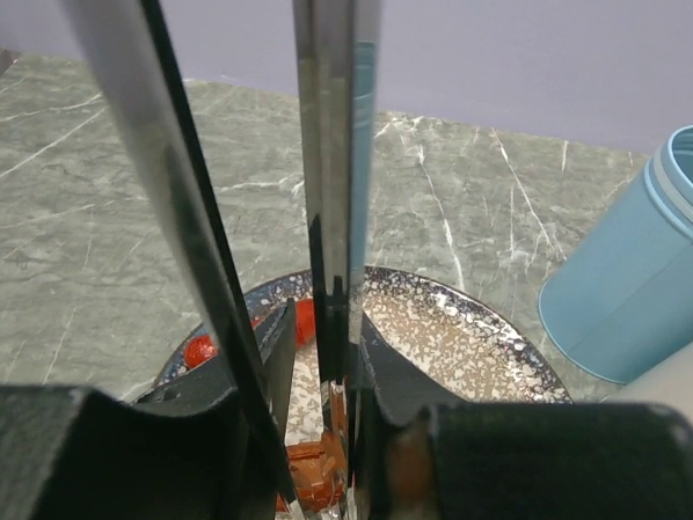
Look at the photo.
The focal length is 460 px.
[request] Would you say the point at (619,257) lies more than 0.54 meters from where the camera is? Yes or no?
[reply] No
